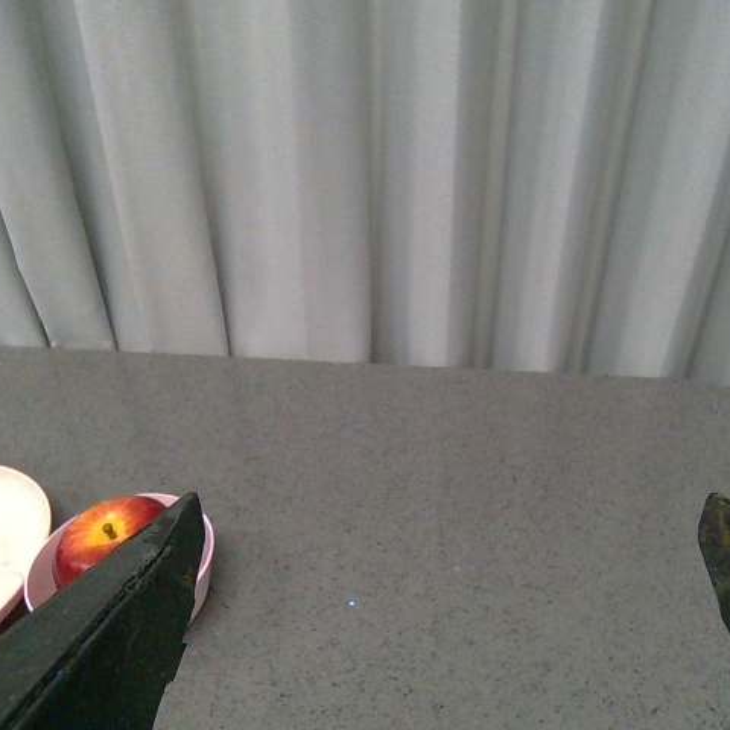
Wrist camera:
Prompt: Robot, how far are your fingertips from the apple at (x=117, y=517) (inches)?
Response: Approximately 14.3in

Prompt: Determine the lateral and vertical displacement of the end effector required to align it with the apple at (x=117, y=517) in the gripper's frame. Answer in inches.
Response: Left by 7.5in, down by 8.5in

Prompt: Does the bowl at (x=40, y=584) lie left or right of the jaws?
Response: Left

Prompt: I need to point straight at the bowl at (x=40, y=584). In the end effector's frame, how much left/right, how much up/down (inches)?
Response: Left by 9.5in, down by 10.0in

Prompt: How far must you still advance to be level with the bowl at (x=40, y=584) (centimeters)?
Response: Approximately 19.9cm

